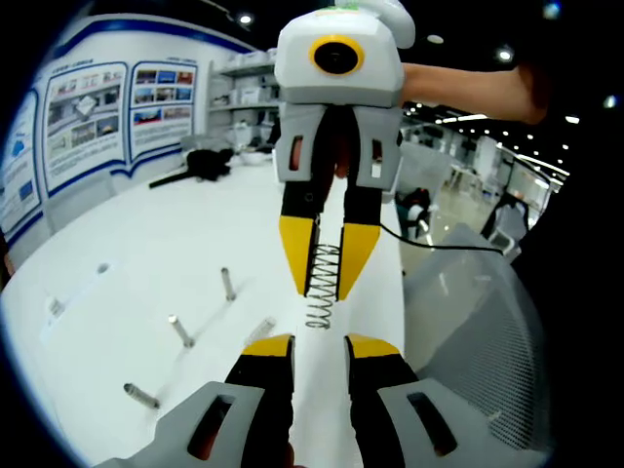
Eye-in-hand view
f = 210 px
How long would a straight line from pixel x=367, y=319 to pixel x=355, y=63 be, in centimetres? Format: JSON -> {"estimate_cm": 30.3}
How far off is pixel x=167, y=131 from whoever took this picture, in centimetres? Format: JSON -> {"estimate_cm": 164.6}
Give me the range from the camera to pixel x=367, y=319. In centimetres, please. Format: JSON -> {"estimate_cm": 28.7}
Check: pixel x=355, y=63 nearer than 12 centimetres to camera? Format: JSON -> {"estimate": true}
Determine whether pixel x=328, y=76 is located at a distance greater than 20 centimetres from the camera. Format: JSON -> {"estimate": false}
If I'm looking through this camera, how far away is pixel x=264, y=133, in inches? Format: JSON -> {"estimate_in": 91.5}
